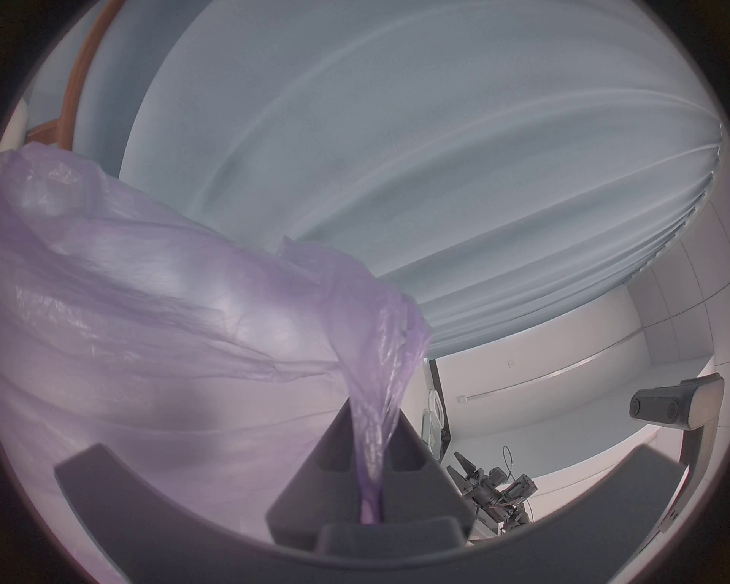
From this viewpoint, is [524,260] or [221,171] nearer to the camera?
[221,171]

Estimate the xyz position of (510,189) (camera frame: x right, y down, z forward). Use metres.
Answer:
(0.212, -0.150, 0.225)

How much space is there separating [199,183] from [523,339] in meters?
2.571

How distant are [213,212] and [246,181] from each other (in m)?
0.081

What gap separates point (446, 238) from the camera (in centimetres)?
27.1

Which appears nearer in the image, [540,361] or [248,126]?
[248,126]

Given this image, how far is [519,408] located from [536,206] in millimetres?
2363

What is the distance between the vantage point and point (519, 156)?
0.199 metres

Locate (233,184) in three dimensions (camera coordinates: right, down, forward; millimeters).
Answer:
(-166, -137, 200)

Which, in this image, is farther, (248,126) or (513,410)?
(513,410)

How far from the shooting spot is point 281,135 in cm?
16.5

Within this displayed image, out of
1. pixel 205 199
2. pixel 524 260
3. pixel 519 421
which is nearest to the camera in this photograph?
pixel 205 199

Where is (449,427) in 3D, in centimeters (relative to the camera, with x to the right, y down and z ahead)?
(95.9, 153.5, 187.6)

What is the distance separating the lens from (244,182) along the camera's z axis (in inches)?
7.79

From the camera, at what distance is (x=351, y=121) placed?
5.92 inches

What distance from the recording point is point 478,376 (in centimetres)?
188.2

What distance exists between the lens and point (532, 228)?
0.341m

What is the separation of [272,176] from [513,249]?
0.472m

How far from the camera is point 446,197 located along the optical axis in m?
0.251

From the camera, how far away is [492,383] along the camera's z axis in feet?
5.898

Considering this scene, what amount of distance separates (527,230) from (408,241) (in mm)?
308

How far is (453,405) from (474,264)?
216.6 centimetres

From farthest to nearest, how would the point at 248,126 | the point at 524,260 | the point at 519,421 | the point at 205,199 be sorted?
the point at 519,421 > the point at 524,260 > the point at 205,199 > the point at 248,126
